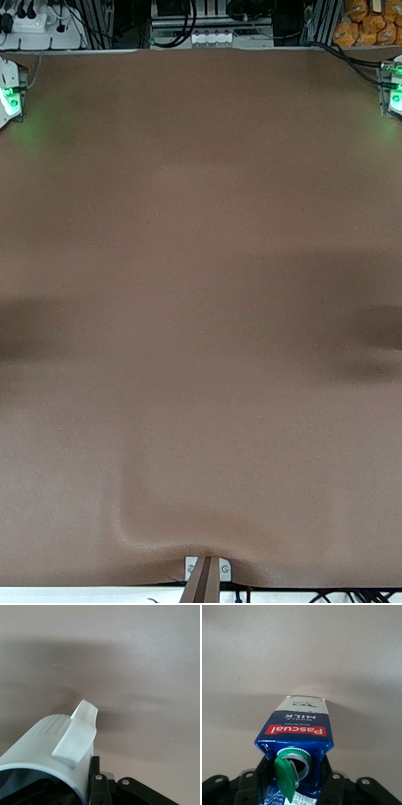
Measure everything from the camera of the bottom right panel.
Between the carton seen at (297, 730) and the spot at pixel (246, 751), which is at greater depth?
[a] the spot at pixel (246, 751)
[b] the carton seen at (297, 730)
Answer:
[a]
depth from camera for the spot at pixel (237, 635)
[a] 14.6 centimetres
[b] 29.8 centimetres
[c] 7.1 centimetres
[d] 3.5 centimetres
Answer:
[b]
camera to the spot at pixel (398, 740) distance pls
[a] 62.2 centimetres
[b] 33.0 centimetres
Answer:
[b]
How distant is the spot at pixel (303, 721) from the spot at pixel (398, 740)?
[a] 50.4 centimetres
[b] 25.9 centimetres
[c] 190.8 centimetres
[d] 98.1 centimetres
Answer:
[b]
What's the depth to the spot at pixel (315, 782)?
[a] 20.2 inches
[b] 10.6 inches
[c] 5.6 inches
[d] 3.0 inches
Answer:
[c]
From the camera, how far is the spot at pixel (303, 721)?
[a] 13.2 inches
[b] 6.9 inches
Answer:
[b]
